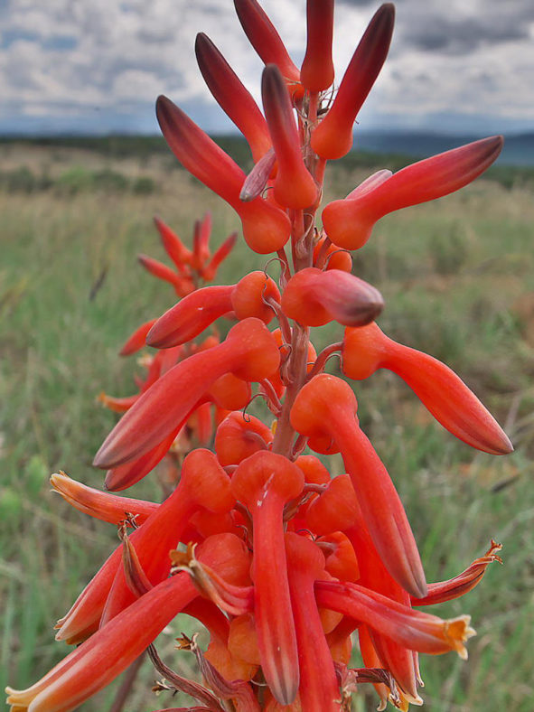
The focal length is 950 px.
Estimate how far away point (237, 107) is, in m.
0.143
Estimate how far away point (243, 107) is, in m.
0.143
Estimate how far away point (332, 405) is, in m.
0.129
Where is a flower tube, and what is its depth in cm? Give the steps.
Position in the image: (271, 565)
Edges: (262, 451), (282, 704)
Size in pixels = √((282 − 262)² + (704 − 451)²) = 254 px
Real size ≈ 3.3 cm
Distance from the camera = focal length × real size ÷ size in pixels = 950 × 3.3 ÷ 254 = 12.3 cm
